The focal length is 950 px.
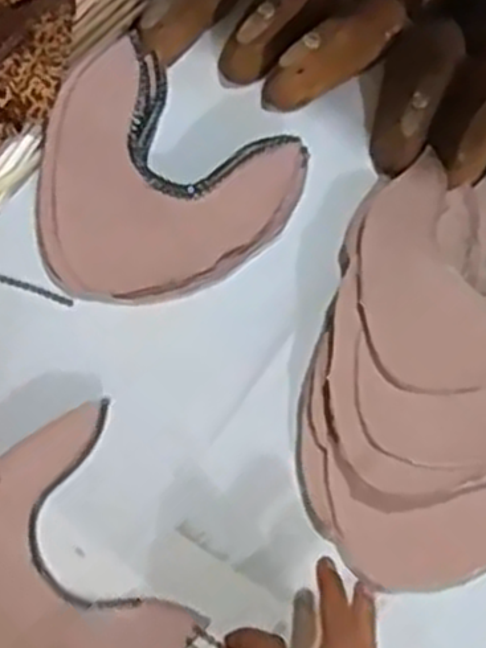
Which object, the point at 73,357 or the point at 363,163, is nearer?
the point at 73,357

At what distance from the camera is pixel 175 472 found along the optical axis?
2.105 feet

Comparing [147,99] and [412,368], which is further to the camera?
[147,99]

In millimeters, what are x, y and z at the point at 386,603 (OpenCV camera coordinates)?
(87, 173, 626)

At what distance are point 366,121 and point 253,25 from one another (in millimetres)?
115

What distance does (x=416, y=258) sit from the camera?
666mm

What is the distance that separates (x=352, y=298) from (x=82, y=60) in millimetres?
254

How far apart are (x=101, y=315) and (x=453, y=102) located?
0.303 meters

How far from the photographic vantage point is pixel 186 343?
66.3cm

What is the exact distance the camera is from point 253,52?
70.1 centimetres

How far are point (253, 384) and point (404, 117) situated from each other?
218 millimetres

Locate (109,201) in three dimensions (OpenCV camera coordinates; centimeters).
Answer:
(-9.5, -8.7, 66.4)

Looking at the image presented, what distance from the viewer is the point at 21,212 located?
2.206 feet

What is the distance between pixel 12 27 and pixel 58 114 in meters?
0.070

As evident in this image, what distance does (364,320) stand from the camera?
64.3cm

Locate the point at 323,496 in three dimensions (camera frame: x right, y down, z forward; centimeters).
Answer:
(5.1, 10.9, 63.3)

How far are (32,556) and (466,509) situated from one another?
27.4cm

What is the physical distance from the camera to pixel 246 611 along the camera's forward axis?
2.023ft

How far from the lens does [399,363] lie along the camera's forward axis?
63.6 cm

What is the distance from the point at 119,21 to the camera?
696 millimetres
